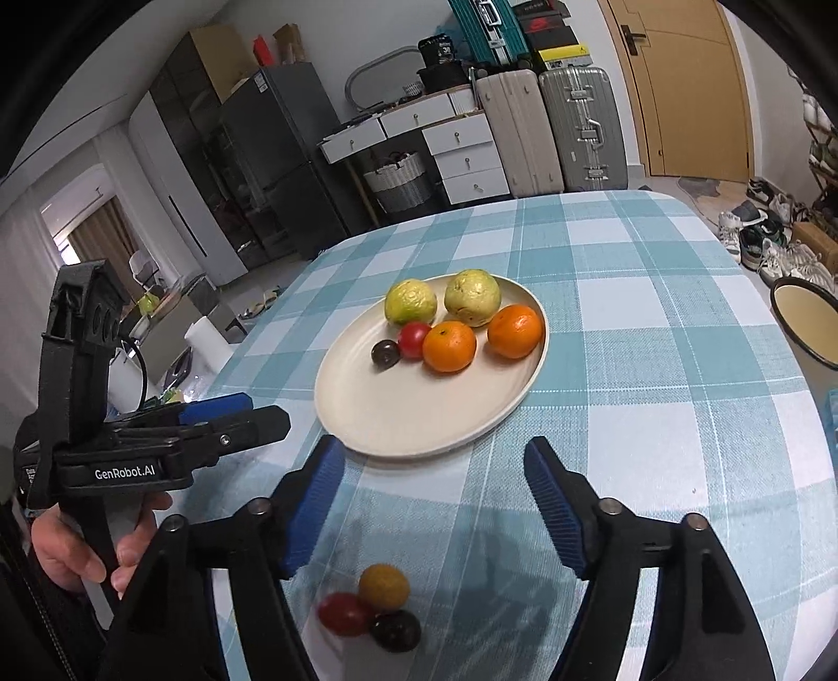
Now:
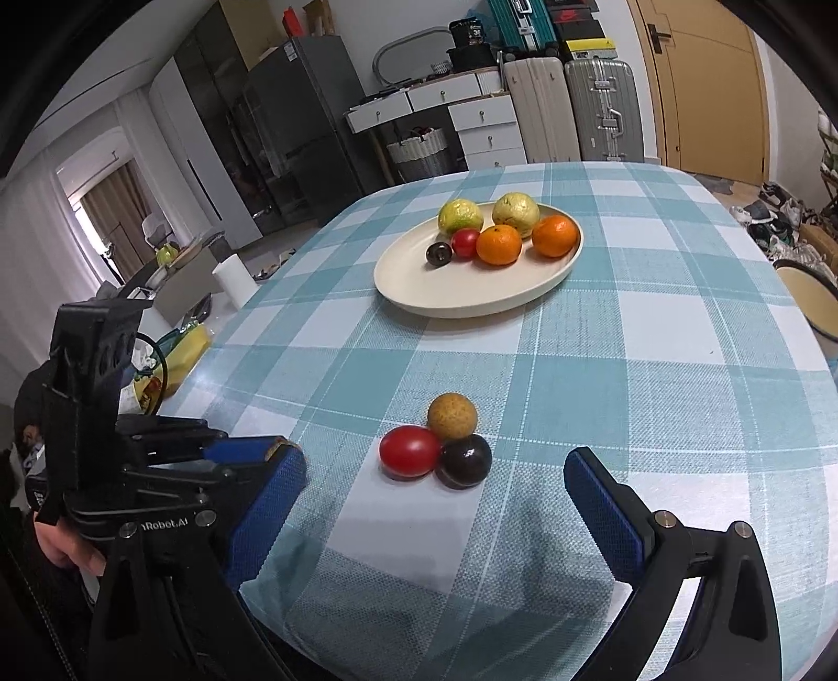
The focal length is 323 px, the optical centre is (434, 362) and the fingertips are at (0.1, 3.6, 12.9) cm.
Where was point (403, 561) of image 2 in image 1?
out of view
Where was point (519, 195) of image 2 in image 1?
[473, 275]
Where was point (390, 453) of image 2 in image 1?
[328, 619]
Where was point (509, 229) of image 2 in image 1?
[460, 328]
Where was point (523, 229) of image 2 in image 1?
[479, 318]
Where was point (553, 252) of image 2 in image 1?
[513, 354]
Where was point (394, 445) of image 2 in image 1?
[331, 612]
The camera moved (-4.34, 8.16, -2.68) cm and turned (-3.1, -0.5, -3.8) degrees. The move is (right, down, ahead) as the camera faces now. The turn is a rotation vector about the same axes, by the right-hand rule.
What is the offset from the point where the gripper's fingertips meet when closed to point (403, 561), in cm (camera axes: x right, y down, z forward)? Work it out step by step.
In image 1: out of view, so can't triangulate
Depth by eye ≈ 14.0 cm
Right of the camera ≈ -1.6 cm
Down from the camera ≈ 10.0 cm
Offset = (right, down, depth) - fingertips = (-1.6, 10.0, 14.0) - (0.1, 3.6, 12.9) = (-1.7, 6.4, 1.1) cm
Between the fingers? no
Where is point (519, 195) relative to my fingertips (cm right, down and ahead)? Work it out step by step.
In image 1: (473, 275)
Lens distortion: too large to triangulate
Depth by eye ≈ 27.8 cm
Right of the camera ≈ 8.3 cm
Down from the camera ≈ -16.4 cm
Offset = (right, down, depth) - fingertips = (8.3, -16.4, 27.8) - (0.1, 3.6, 12.9) = (8.2, -20.0, 14.9) cm
Between the fingers? no
